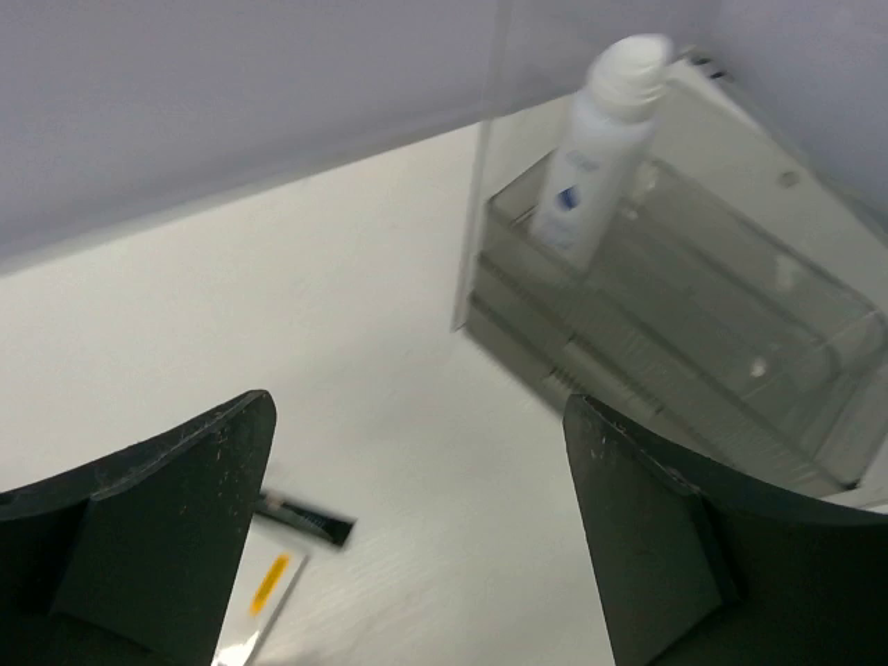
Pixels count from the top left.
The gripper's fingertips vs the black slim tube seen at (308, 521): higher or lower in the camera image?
Higher.
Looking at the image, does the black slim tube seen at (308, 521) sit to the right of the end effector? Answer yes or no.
No.
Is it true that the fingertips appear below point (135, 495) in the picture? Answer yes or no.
No.
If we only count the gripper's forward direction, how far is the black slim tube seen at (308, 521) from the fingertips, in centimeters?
5.9 centimeters.
